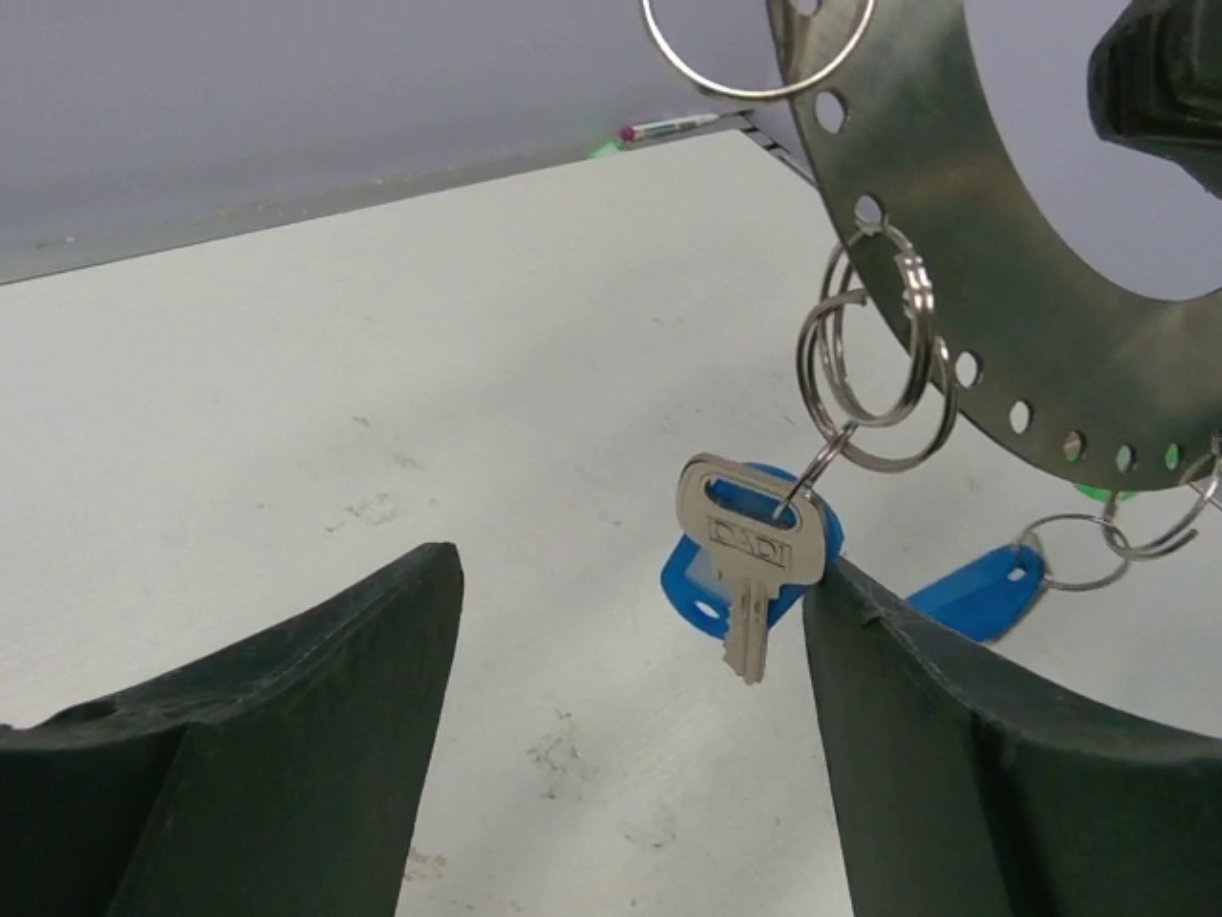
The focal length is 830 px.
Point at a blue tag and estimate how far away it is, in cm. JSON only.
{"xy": [980, 600], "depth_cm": 45.5}
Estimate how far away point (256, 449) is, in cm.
38.9
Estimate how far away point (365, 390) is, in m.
0.433
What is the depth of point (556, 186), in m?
0.617
